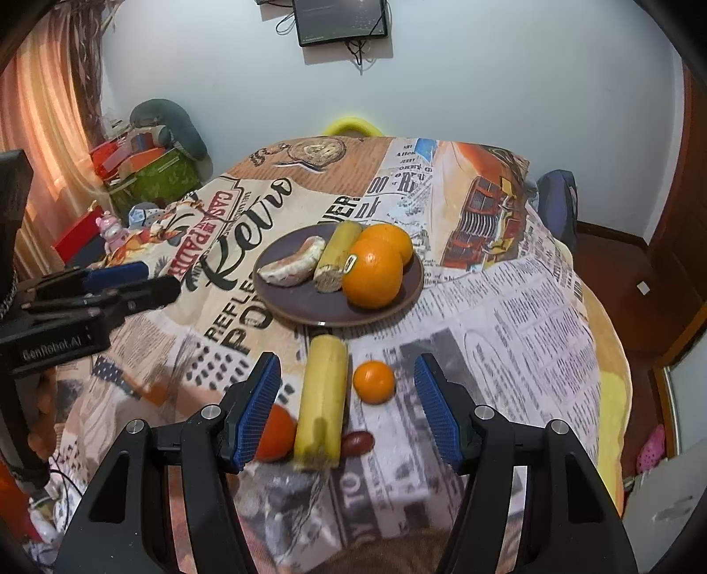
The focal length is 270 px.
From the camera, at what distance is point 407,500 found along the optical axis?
0.150 metres

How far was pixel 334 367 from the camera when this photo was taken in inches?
8.01

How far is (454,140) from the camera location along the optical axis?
3.591 ft

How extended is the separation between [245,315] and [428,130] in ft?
4.063

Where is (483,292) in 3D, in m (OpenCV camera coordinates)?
(0.151, 0.000, 0.273)

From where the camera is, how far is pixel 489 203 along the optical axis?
0.378 m

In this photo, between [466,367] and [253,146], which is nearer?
[466,367]

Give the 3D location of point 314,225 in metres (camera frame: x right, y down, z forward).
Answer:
(-0.044, -0.096, 0.380)

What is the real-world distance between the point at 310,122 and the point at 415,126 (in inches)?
20.25

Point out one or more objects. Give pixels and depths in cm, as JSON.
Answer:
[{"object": "tablecloth", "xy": [508, 318], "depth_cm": 24.6}, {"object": "filled plate", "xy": [309, 309], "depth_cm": 27.0}, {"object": "banana", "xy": [321, 402], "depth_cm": 18.3}]

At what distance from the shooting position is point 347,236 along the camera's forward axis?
32.1 cm

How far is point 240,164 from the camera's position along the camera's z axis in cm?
54.1

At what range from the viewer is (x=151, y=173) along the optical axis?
3.592 feet

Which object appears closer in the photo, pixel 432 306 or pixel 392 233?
pixel 432 306

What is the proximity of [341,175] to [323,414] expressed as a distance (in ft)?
1.494

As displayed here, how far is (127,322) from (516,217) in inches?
23.40

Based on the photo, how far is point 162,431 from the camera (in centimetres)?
6.0

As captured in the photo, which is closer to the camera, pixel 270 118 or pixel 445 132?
pixel 445 132
